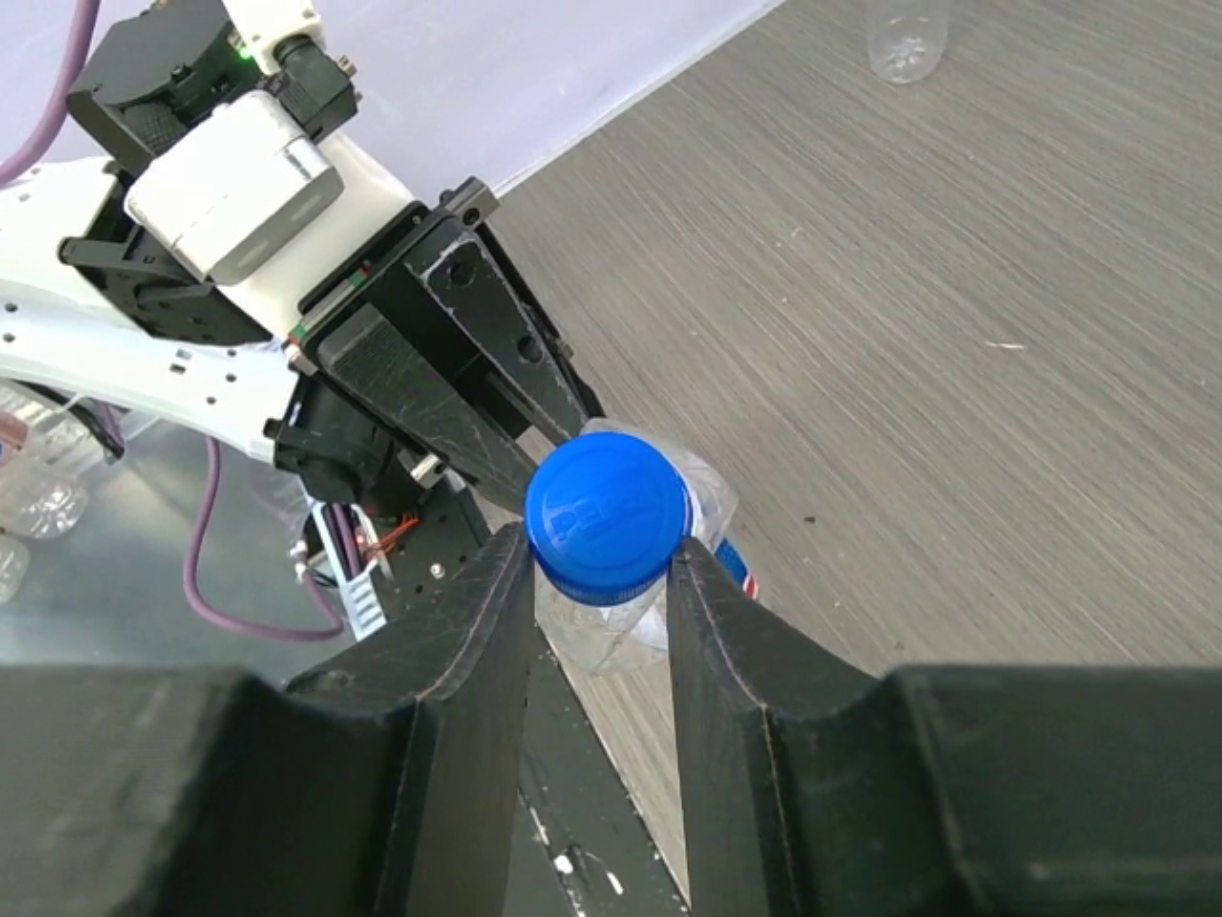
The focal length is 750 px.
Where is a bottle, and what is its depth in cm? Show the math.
Location: (892, 33)
Opposite edges: (867, 42), (946, 42)
Size in pixels = 946 − 867 = 79 px
True size ≈ 6.1 cm
Depth = focal length × true size ÷ size in pixels = 750 × 6.1 ÷ 79 = 57.9 cm
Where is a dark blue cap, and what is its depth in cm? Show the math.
Location: (608, 511)
Opposite edges: (548, 573), (664, 457)
Size in pixels = √((664 − 548)² + (573 − 457)²) = 164 px
True size ≈ 2.9 cm
Depth = focal length × true size ÷ size in pixels = 750 × 2.9 ÷ 164 = 13.3 cm
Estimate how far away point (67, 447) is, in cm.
73.4
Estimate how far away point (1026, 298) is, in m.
0.515
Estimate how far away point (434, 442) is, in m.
0.232
